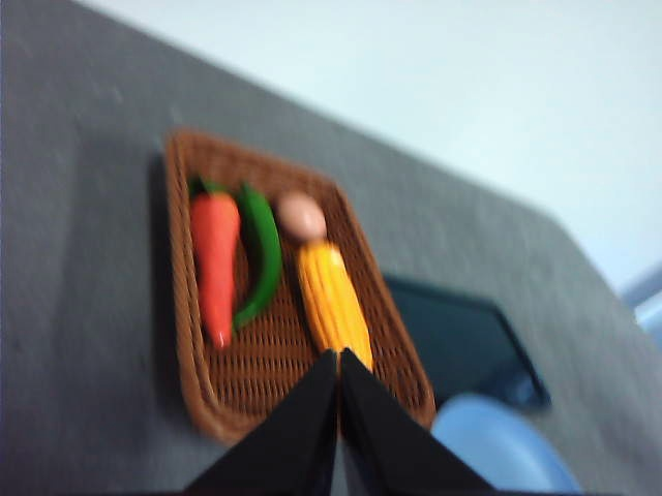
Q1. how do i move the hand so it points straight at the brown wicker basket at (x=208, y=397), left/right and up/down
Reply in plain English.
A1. About 7.3 cm to the left and 9.8 cm down.

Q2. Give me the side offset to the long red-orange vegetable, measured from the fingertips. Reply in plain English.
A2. Something like 9.8 cm to the left.

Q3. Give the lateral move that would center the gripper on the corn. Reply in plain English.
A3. It's 0.6 cm to the left.

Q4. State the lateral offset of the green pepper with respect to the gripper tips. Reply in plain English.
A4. About 7.0 cm to the left.

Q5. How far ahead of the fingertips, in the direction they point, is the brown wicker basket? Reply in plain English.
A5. Approximately 11.1 cm.

